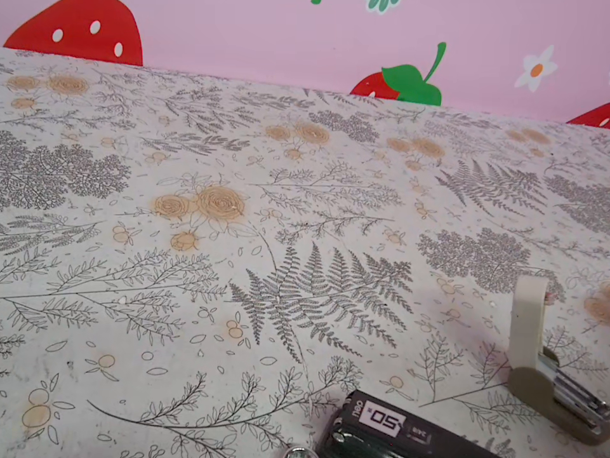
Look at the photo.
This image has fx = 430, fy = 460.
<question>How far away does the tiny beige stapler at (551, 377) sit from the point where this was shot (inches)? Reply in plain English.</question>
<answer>The distance between the lens and the tiny beige stapler at (551, 377) is 11.1 inches.</answer>
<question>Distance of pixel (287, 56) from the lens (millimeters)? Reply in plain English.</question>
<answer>Pixel (287, 56) sits 579 millimeters from the camera.</answer>
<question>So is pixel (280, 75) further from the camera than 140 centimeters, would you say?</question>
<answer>no</answer>
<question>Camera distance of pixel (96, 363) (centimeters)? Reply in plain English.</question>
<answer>The range from the camera to pixel (96, 363) is 22.4 centimeters.</answer>
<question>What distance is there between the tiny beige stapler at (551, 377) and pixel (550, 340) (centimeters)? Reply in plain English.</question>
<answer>The Euclidean distance from the tiny beige stapler at (551, 377) to pixel (550, 340) measures 6.9 centimeters.</answer>
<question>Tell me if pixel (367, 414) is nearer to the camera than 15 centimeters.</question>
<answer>no</answer>
